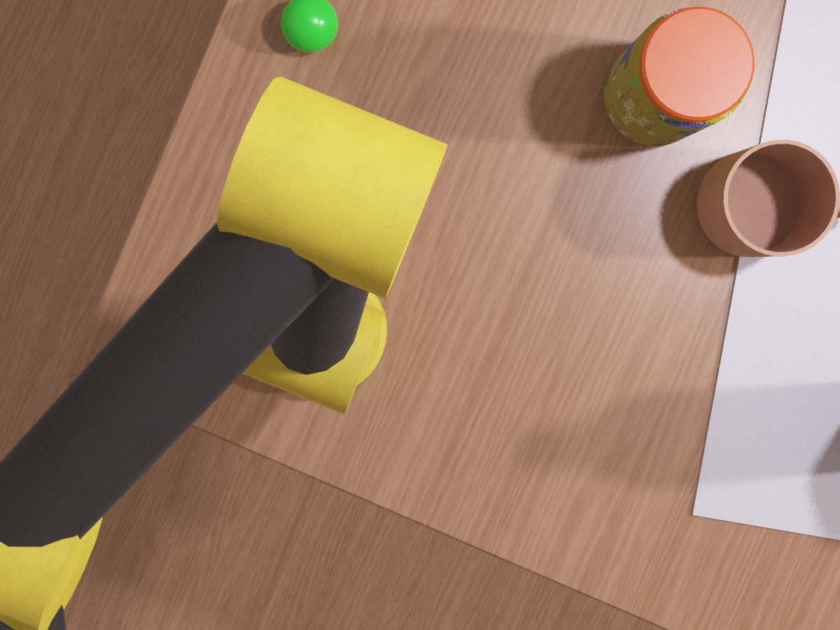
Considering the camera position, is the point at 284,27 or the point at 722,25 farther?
the point at 284,27

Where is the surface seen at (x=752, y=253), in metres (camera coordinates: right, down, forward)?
(0.243, -0.045, 0.883)

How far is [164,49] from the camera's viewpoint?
1.66m

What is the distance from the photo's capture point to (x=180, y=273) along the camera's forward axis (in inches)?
21.40

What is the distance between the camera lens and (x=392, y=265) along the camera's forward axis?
506 millimetres

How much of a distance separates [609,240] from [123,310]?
382 mm

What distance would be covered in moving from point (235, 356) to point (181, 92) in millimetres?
1190

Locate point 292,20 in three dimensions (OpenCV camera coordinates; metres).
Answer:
(-0.094, -0.217, 0.894)

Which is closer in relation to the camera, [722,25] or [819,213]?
[722,25]

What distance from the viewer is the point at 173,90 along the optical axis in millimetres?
1666

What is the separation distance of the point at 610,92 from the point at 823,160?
16.0 centimetres

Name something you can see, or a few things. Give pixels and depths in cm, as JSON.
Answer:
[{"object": "jar", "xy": [680, 76], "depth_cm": 78.9}]

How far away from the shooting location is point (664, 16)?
806 millimetres

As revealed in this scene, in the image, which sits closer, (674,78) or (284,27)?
(674,78)

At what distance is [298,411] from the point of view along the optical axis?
0.95 m

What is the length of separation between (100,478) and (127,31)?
3.969 feet

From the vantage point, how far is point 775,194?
933 mm

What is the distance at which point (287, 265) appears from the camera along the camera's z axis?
521mm
